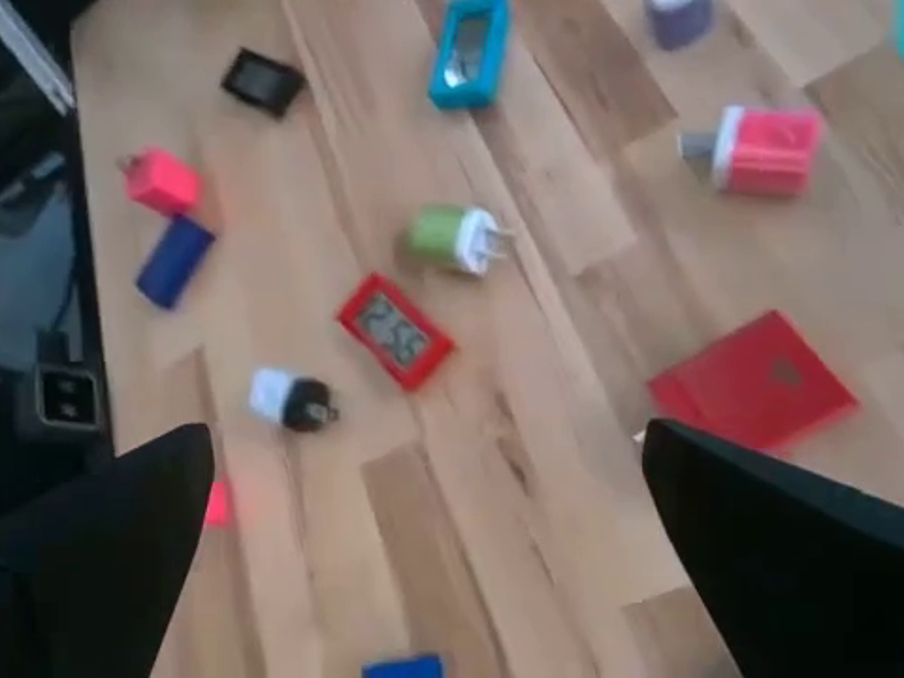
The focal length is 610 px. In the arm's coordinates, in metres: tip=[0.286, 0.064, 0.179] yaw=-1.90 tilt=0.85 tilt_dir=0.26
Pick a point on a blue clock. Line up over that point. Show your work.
Blue clock: at (469, 64)
Where the gripper would land: (646, 497)
Offset right in the image ≈ -0.063 m
Offset up in the image ≈ 0.242 m
Image right, in the arm's axes = (cos(yaw), sin(yaw)) = (cos(-1.90), sin(-1.90)) = (-0.323, -0.946)
Image up, in the arm's axes = (-sin(yaw), cos(yaw)) = (0.946, -0.323)
Move = offset right * image right + offset up * image up = -0.063 * (-0.323, -0.946) + 0.242 * (0.946, -0.323) = (0.249, -0.019) m
New position = tip + move = (0.286, 0.064) + (0.249, -0.019) = (0.535, 0.045) m
Distance to move = sqrt(0.249^2 + (-0.019)^2) = 0.250 m
Lined up before the move (within 0.02 m)? 0.250 >= 0.02, so no
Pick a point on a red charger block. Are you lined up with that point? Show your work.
Red charger block: at (159, 177)
Where the gripper would land: (646, 497)
Offset right in the image ≈ -0.283 m
Offset up in the image ≈ 0.221 m
Image right, in the arm's axes = (cos(yaw), sin(yaw)) = (cos(-1.90), sin(-1.90)) = (-0.323, -0.946)
Image up, in the arm's axes = (-sin(yaw), cos(yaw)) = (0.946, -0.323)
Move = offset right * image right + offset up * image up = -0.283 * (-0.323, -0.946) + 0.221 * (0.946, -0.323) = (0.300, 0.196) m
New position = tip + move = (0.286, 0.064) + (0.300, 0.196) = (0.586, 0.260) m
Distance to move = sqrt(0.300^2 + 0.196^2) = 0.358 m
Lined up (within 0.02 m)? 0.358 >= 0.02, so no
